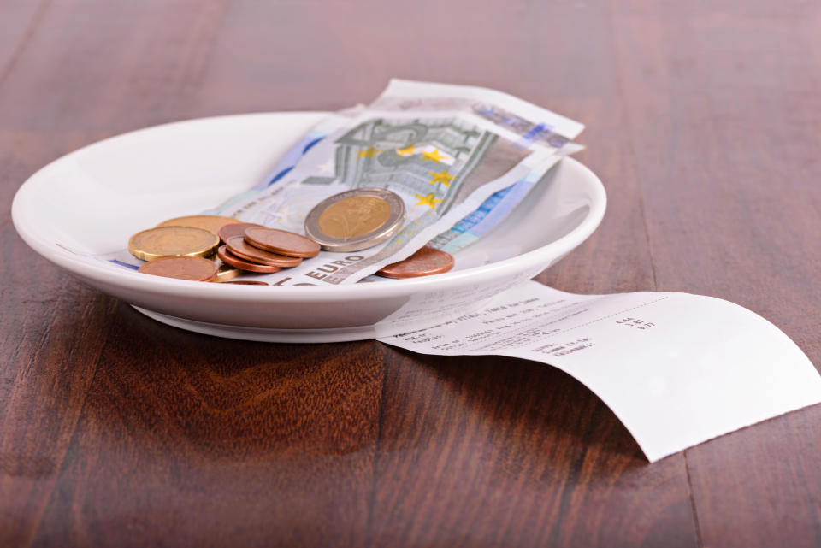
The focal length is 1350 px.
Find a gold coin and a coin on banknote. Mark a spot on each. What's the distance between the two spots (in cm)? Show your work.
Gold coin: at (173, 243), depth ≈ 32.9 cm
Coin on banknote: at (355, 219), depth ≈ 34.5 cm
Offset in the image plane ≈ 4.4 cm
Depth offset = 34.5 - 32.9 = 1.6 cm
Straight-line distance = sqrt(offset in the image plane^2 + depth offset^2) = sqrt(4.4^2 + 1.6^2) = 4.7 cm
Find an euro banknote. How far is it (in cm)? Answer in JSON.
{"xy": [410, 166], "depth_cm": 37.1}
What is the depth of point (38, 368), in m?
0.303
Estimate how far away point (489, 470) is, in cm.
27.2
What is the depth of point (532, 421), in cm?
28.4
